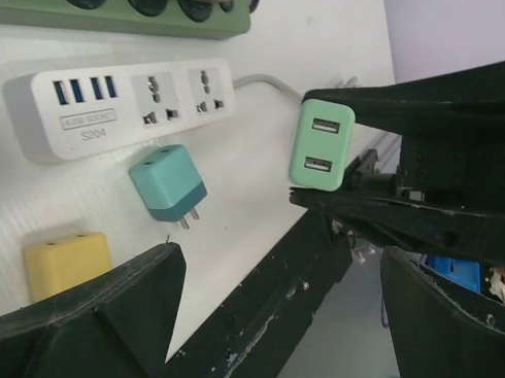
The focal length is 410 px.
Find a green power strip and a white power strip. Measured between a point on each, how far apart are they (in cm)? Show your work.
Green power strip: pixel (39, 6), depth: about 20.8 cm
White power strip: pixel (72, 114), depth: about 22.2 cm
Gap across the image: about 5.4 cm
Depth gap = 22.2 - 20.8 = 1.4 cm
Straight-line distance = sqrt(gap across the image^2 + depth gap^2) = sqrt(5.4^2 + 1.4^2) = 5.6 cm
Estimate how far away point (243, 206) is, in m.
0.40
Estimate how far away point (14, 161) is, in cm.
22.5
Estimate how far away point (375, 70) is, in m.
0.67
